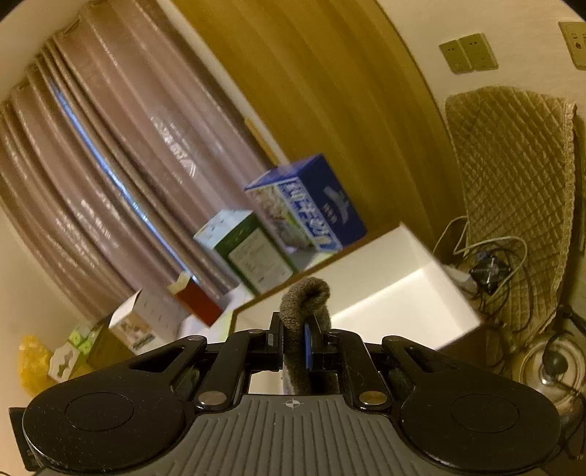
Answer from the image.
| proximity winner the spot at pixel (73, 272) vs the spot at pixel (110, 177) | spot at pixel (110, 177) |
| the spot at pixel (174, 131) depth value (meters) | 1.32 |
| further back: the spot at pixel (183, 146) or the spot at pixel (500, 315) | spot at pixel (183, 146) |
